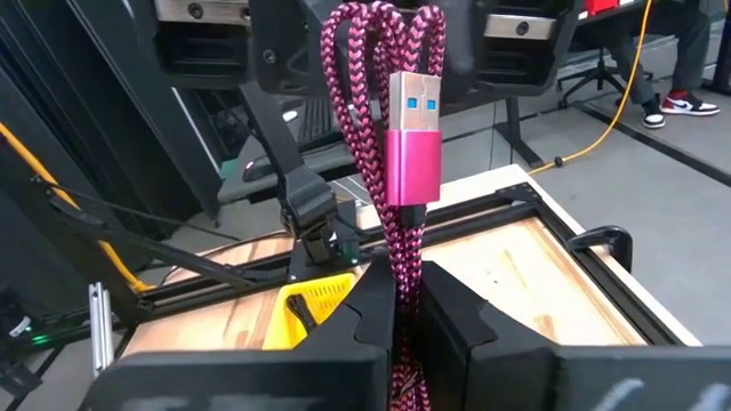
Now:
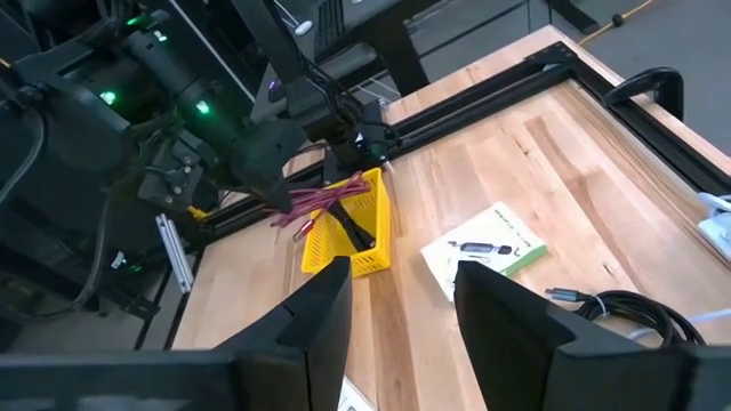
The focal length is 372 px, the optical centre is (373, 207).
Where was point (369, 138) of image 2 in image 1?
[342, 238]
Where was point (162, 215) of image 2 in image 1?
[98, 284]
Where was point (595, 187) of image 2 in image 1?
[561, 329]
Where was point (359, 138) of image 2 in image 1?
[333, 237]
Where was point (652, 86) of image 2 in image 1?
[608, 240]
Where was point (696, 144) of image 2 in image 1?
[647, 301]
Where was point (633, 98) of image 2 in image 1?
[591, 248]
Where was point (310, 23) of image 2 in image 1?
[295, 113]
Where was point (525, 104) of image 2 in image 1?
[494, 233]
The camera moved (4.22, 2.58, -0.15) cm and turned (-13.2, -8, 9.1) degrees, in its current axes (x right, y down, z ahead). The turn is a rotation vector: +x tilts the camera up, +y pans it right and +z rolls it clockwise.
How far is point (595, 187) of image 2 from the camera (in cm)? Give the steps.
Match in image 1: (561, 329)
Lens distortion: small
Without the rotation = (561, 329) rotated by (13.2, 8, -9.1) degrees = (634, 210)
Shift in x = 634 - 595 = 39 px
Pixels from centre = 634 - 373 = 261 px
Depth = (focal length * move right - pixels from centre * move ahead) / shift = (372 * 4.22 - 261 * (-0.15)) / 39 = (1569.84 - (-39.15)) / 39 = 1608.99 / 39 = 41.3 cm
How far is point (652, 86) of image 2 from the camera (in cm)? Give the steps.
Match in image 1: (608, 240)
Lens distortion: small
Without the rotation = (608, 240) rotated by (13.2, 8, -9.1) degrees = (689, 106)
Shift in x = 689 - 652 = 37 px
Pixels from centre = 689 - 373 = 316 px
Depth = (focal length * move right - pixels from centre * move ahead) / shift = (372 * 4.22 - 316 * (-0.15)) / 37 = (1569.84 - (-47.4)) / 37 = 1617.24 / 37 = 43.7 cm
